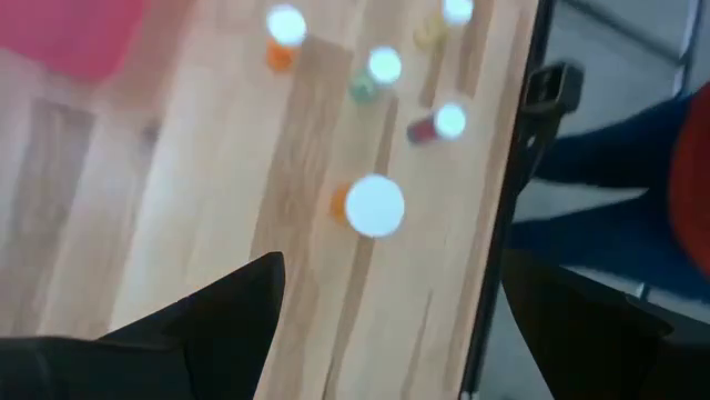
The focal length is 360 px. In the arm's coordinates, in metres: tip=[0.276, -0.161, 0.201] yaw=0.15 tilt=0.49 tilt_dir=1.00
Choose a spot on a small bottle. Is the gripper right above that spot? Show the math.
Small bottle: pixel (284, 20)
Going straight down, the gripper lands at: (291, 229)
Gap right in the picture: about -0.013 m
Gap up in the picture: about 0.146 m
Picture right, in the arm's axes = (cos(yaw), sin(yaw)) = (cos(0.15), sin(0.15)) = (0.989, 0.149)
Picture up, in the arm's axes = (-sin(yaw), cos(yaw)) = (-0.149, 0.989)
Move = gap right * picture right + gap up * picture up = -0.013 * (0.989, 0.149) + 0.146 * (-0.149, 0.989) = (-0.035, 0.142) m
Goal = tip + move = (0.276, -0.161) + (-0.035, 0.142) = (0.241, -0.019) m
Length of the move = sqrt((-0.035)^2 + 0.142^2) = 0.146 m
Lined up (within 0.02 m)? 0.146 >= 0.02, so no
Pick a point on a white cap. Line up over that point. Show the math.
White cap: pixel (375, 199)
Going straight down, the gripper lands at: (291, 229)
Gap right in the picture: about 0.051 m
Gap up in the picture: about 0.024 m
Picture right, in the arm's axes = (cos(yaw), sin(yaw)) = (cos(0.15), sin(0.15)) = (0.989, 0.149)
Picture up, in the arm's axes = (-sin(yaw), cos(yaw)) = (-0.149, 0.989)
Move = gap right * picture right + gap up * picture up = 0.051 * (0.989, 0.149) + 0.024 * (-0.149, 0.989) = (0.047, 0.031) m
Goal = tip + move = (0.276, -0.161) + (0.047, 0.031) = (0.323, -0.130) m
Length of the move = sqrt(0.047^2 + 0.031^2) = 0.056 m
Lined up to begin with (within 0.02 m)? 0.056 >= 0.02, so no
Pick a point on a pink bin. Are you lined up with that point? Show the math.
Pink bin: pixel (72, 33)
Going straight down, the gripper lands at: (291, 229)
Gap right in the picture: about -0.161 m
Gap up in the picture: about 0.149 m
Picture right, in the arm's axes = (cos(yaw), sin(yaw)) = (cos(0.15), sin(0.15)) = (0.989, 0.149)
Picture up, in the arm's axes = (-sin(yaw), cos(yaw)) = (-0.149, 0.989)
Move = gap right * picture right + gap up * picture up = -0.161 * (0.989, 0.149) + 0.149 * (-0.149, 0.989) = (-0.181, 0.123) m
Goal = tip + move = (0.276, -0.161) + (-0.181, 0.123) = (0.095, -0.038) m
Length of the move = sqrt((-0.181)^2 + 0.123^2) = 0.219 m
Lined up (within 0.02 m)? 0.219 >= 0.02, so no
